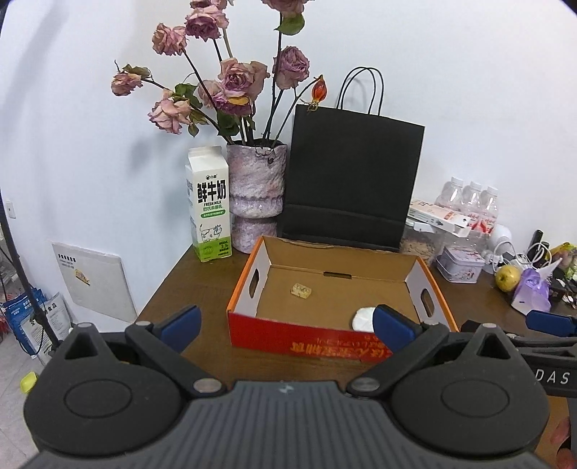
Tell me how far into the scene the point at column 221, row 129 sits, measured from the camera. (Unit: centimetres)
47.6 centimetres.
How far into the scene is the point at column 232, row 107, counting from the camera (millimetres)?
The point at column 232, row 107 sits about 391 millimetres away.
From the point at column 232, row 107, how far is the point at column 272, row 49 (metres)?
Close to 0.242 metres.
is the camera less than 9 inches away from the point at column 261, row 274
No
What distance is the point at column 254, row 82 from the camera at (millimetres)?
Looks like 363 millimetres.
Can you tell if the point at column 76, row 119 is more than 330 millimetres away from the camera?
Yes
